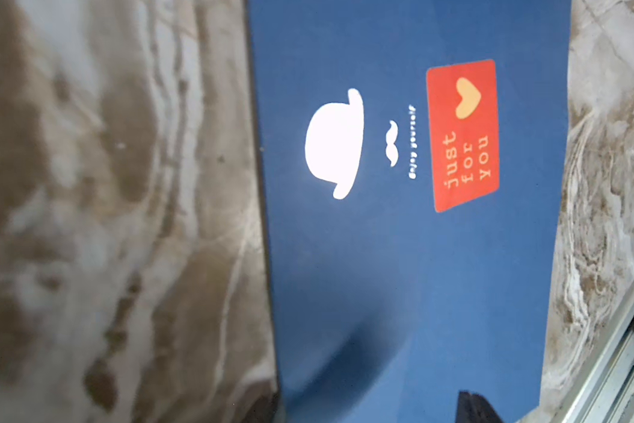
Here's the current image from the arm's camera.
**If this photo were cropped to just its right half, would most of the red sticker seen at [461, 85] survive the crop?**
yes

**Which half of the photo, right or left, would you crop off to get rid of the red sticker seen at [461, 85]?**
right

